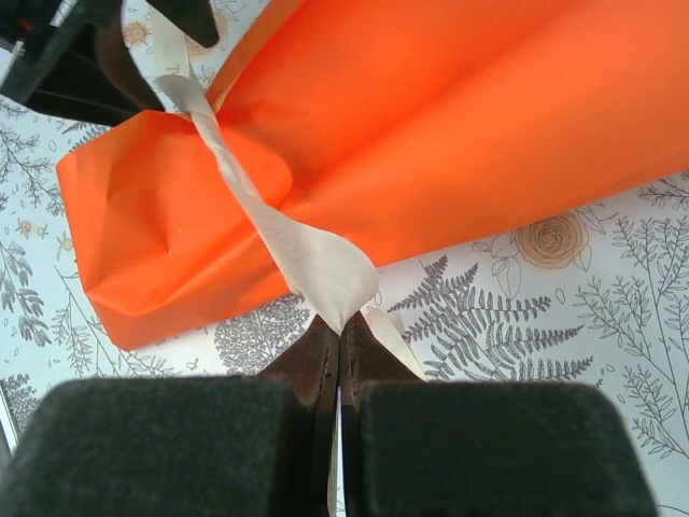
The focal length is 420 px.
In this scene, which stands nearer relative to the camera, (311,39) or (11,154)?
(311,39)

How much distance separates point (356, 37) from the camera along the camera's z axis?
232 mm

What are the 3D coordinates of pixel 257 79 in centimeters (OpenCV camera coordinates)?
(-5.2, -10.5, 24.8)

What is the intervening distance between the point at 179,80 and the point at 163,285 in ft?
0.398

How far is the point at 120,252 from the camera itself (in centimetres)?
23.3

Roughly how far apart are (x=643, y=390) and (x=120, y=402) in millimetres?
273

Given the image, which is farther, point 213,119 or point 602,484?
point 213,119

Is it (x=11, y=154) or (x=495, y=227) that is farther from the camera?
(x=11, y=154)

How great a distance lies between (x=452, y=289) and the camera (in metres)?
0.256

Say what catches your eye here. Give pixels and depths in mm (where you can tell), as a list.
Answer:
- ribbon [312,259]: 135 mm
- orange paper [452,129]

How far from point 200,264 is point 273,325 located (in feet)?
0.213

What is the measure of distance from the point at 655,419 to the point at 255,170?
0.847 feet

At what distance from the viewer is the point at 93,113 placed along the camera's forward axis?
227 millimetres

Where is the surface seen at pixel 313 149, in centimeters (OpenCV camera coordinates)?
(-1.9, -6.3, 24.7)

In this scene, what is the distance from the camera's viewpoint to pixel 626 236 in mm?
243

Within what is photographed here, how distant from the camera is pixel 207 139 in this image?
219 mm

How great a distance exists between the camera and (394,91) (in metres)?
0.233

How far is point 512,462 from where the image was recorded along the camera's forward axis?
30 millimetres
